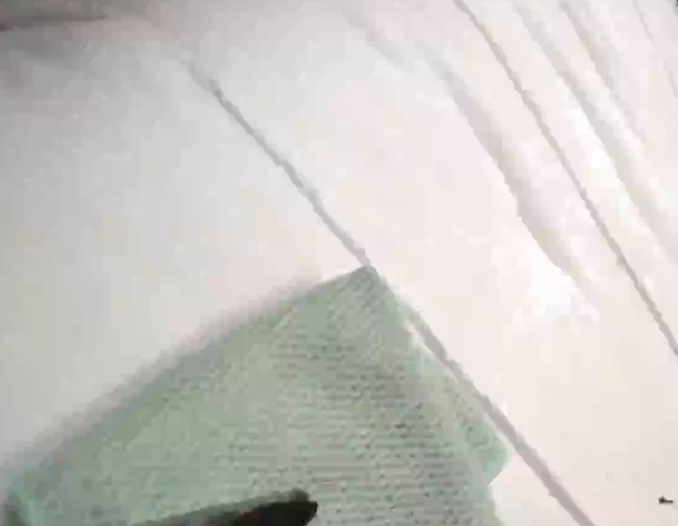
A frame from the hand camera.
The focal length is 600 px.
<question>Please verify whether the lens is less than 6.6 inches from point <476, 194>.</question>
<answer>No</answer>
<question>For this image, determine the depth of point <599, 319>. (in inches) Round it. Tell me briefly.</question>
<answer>Roughly 17 inches.</answer>
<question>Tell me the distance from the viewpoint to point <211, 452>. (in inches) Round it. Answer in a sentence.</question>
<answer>Point <211, 452> sits about 8 inches away.</answer>
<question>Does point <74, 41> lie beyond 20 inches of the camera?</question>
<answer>No</answer>
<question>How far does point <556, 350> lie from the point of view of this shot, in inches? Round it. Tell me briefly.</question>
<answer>About 15 inches from the camera.</answer>
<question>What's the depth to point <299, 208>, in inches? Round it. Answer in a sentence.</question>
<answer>The depth is 11 inches.</answer>
